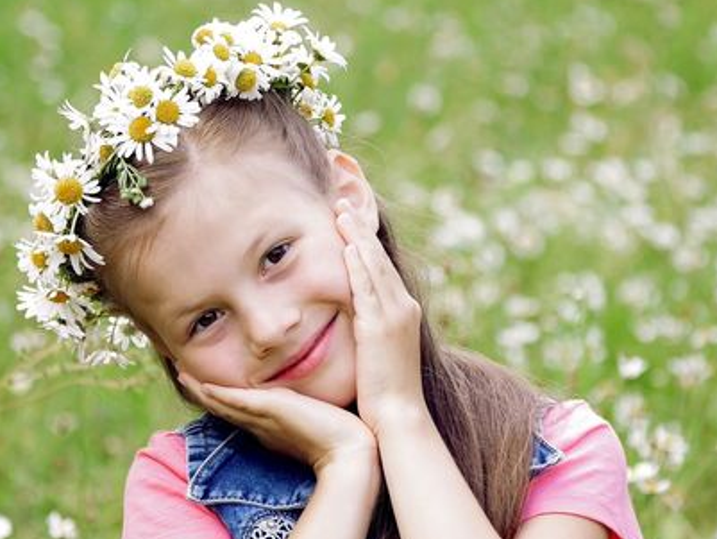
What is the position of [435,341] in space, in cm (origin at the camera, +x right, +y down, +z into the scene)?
(10, 10, 218)

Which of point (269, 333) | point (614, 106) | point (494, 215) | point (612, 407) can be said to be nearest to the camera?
point (269, 333)

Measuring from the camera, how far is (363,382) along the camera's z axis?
198 centimetres

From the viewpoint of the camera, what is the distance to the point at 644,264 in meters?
4.21

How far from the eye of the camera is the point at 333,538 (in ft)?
6.16

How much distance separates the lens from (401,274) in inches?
85.3

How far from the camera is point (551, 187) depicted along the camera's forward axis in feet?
15.9

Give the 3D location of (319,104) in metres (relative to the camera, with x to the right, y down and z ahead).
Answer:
(-0.05, -0.22, 2.23)

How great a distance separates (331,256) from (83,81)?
3.95 meters

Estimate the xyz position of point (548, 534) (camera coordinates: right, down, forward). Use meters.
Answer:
(0.23, 0.32, 1.99)

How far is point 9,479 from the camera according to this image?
321cm

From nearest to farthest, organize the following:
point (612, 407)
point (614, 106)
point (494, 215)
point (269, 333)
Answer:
point (269, 333) < point (612, 407) < point (494, 215) < point (614, 106)

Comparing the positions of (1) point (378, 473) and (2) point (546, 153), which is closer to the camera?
(1) point (378, 473)

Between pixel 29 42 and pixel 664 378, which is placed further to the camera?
pixel 29 42

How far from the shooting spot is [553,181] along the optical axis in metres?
4.85

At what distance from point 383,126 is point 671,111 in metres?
0.94

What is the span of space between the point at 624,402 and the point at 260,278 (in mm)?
1430

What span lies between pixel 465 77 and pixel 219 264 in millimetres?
3915

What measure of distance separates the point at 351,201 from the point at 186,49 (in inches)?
160

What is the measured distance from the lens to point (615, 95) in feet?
18.0

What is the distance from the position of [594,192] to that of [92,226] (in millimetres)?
2848

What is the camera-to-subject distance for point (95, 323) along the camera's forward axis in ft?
7.16

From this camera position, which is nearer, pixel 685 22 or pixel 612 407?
pixel 612 407
